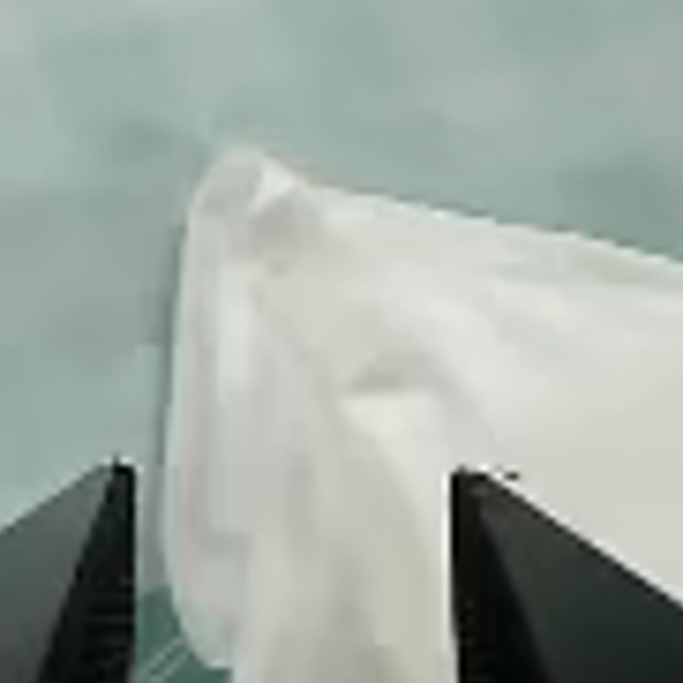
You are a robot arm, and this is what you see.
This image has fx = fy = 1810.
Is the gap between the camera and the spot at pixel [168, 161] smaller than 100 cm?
yes
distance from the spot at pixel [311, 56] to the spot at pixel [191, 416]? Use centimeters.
12.1
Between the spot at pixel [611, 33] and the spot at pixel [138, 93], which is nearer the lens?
spot at pixel [138, 93]
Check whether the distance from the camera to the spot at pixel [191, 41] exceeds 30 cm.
yes
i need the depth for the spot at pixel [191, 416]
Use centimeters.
49.3
